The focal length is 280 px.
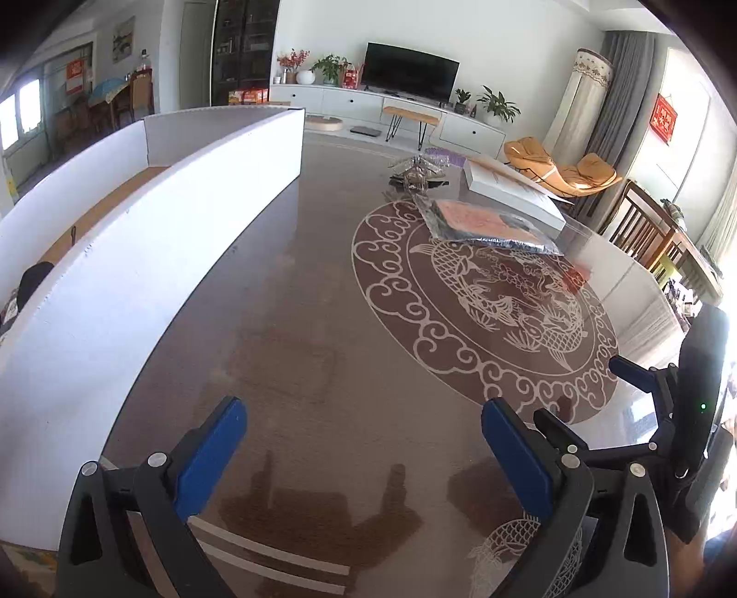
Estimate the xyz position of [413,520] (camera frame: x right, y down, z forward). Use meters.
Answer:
(0.031, 0.118, 0.134)

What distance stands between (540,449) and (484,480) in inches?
4.32

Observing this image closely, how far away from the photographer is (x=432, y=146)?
2.37 meters

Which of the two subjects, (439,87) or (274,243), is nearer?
(274,243)

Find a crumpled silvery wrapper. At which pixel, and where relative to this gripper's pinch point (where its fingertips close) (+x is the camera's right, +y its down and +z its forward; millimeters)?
(419,168), offset (82, -243, 218)

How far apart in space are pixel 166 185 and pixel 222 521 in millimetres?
205

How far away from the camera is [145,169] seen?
0.35 m

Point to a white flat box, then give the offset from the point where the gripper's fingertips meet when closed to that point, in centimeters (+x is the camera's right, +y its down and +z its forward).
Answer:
(511, 193), offset (27.2, -26.0, 29.3)

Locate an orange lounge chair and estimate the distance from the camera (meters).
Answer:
(562, 170), 1.674 meters

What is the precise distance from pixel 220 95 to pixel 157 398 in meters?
3.61

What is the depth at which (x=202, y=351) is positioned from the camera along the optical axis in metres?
0.18

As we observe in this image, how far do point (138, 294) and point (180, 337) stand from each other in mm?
51

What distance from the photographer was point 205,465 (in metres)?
0.07

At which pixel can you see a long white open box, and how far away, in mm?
(152, 221), 135 mm

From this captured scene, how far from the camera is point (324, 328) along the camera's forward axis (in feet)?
0.69

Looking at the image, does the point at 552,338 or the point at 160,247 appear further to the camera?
the point at 552,338

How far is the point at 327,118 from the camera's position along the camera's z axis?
227.8cm

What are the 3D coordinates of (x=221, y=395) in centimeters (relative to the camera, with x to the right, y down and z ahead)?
(-9.0, 5.0, 16.4)

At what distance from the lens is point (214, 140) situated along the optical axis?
315mm

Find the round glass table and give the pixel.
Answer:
(295, 322)

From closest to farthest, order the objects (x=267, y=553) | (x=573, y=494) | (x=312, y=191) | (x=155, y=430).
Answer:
(x=573, y=494), (x=267, y=553), (x=155, y=430), (x=312, y=191)

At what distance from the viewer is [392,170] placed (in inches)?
16.92

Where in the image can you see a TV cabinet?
(394, 101)
